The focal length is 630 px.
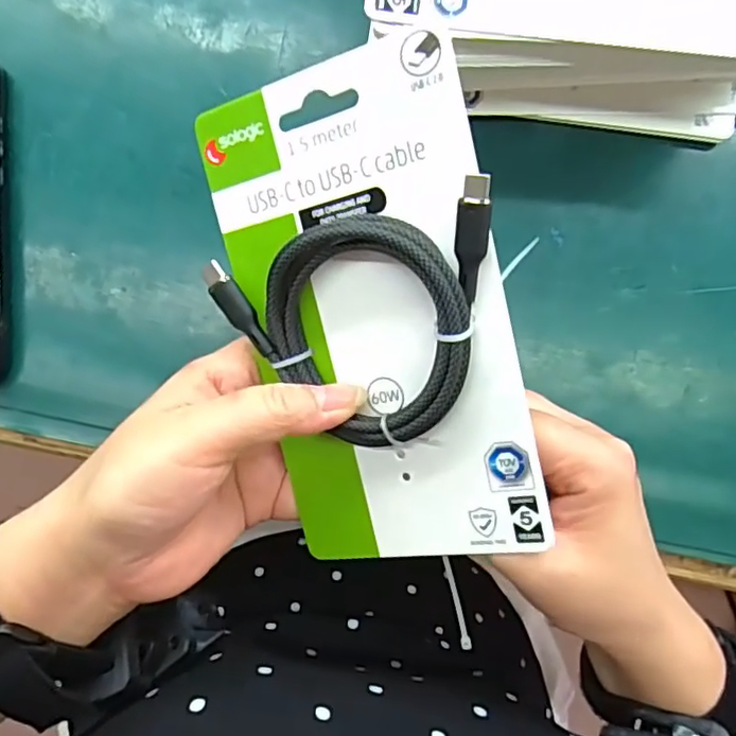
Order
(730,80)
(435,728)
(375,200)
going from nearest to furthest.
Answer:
1. (375,200)
2. (435,728)
3. (730,80)

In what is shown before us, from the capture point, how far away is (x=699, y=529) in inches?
11.94

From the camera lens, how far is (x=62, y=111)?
1.009ft

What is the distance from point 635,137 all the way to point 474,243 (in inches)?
6.57

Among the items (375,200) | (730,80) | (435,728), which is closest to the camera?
(375,200)

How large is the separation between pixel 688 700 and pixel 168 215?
1.015 ft

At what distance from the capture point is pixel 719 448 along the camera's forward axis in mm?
304

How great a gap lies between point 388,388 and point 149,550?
100 millimetres

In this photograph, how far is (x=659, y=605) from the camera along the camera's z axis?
0.236m

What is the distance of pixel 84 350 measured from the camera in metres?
0.302

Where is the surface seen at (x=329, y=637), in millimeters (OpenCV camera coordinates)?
(-20, 142, 329)

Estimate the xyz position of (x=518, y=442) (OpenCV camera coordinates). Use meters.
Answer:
(0.051, 0.026, 0.214)

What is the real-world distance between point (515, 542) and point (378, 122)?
153 millimetres

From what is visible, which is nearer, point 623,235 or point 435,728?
point 435,728

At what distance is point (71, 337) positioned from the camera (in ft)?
0.991

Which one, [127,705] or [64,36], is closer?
[127,705]

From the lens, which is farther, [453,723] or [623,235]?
[623,235]

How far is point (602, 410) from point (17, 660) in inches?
10.24

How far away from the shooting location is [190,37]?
308mm

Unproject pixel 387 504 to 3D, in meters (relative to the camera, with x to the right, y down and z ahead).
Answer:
(0.008, 0.052, 0.240)

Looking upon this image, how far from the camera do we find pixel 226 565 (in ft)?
1.221

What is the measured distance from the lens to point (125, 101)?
30.7cm

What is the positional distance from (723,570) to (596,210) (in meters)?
0.185
